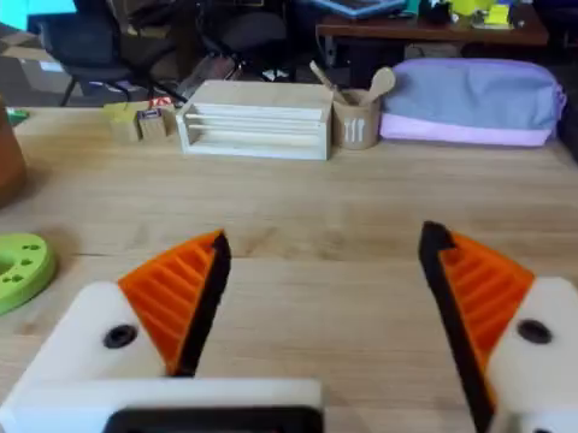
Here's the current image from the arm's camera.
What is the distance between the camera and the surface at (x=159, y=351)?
12.0cm.
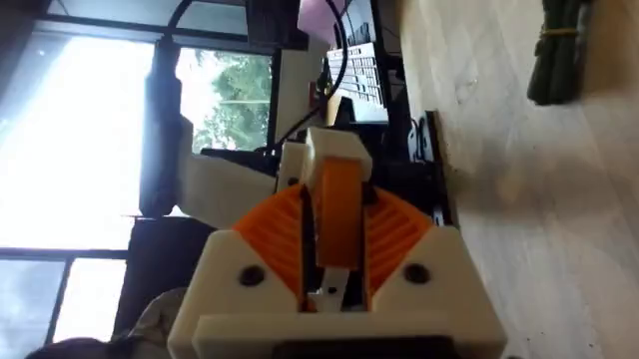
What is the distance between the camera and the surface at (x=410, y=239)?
13.2cm.
